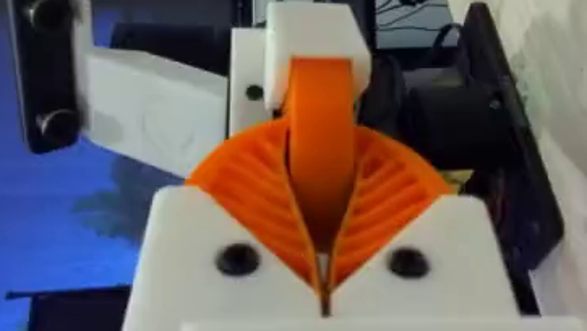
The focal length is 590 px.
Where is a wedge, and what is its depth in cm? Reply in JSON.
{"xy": [323, 132], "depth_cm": 17.3}
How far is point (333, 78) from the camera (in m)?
0.180
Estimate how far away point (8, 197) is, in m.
2.373
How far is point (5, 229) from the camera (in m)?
2.308
